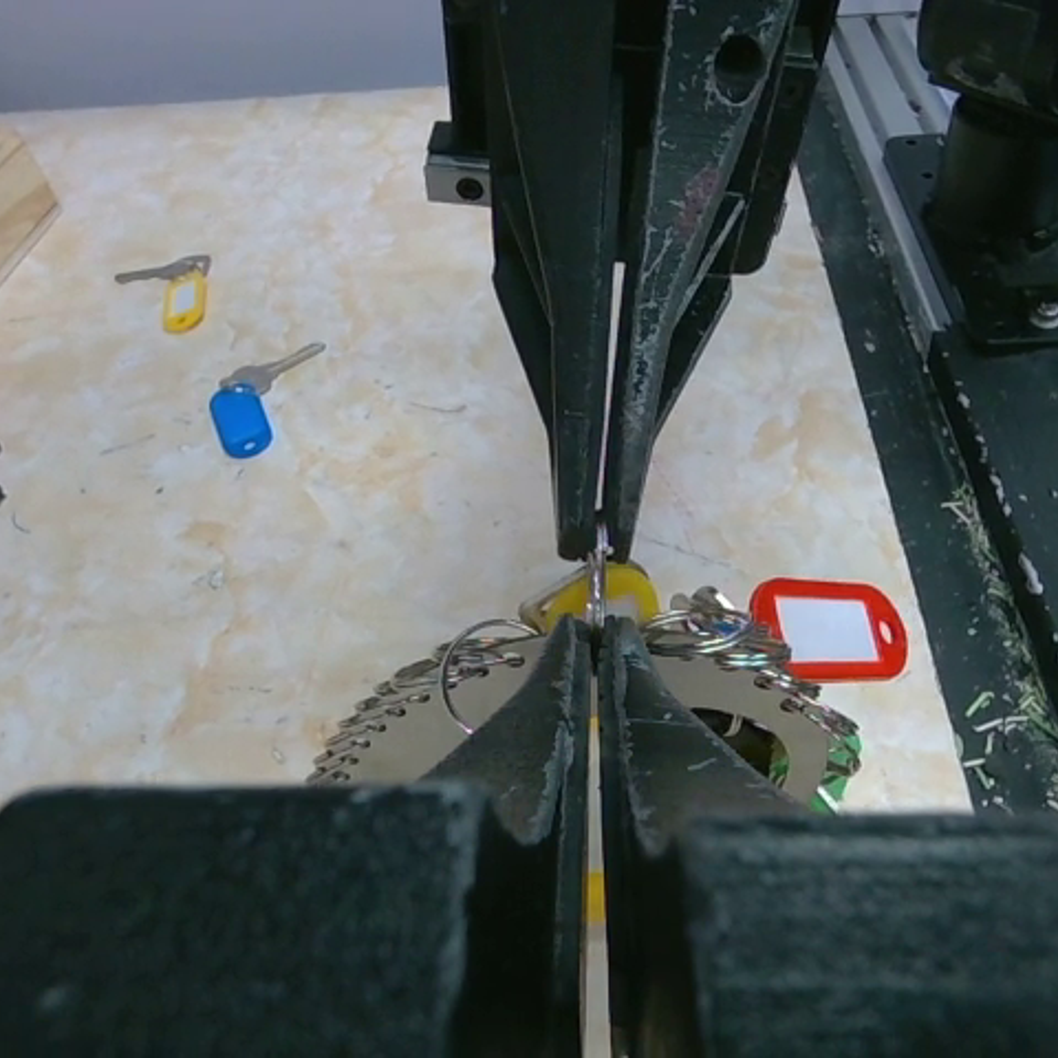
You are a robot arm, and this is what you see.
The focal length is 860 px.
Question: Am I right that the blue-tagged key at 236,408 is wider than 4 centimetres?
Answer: No.

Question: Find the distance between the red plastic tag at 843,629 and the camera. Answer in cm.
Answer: 18.2 centimetres.

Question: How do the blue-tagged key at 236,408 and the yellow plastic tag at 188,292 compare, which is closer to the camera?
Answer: The blue-tagged key.

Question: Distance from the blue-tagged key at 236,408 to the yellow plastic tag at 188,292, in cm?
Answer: 11.8 centimetres.

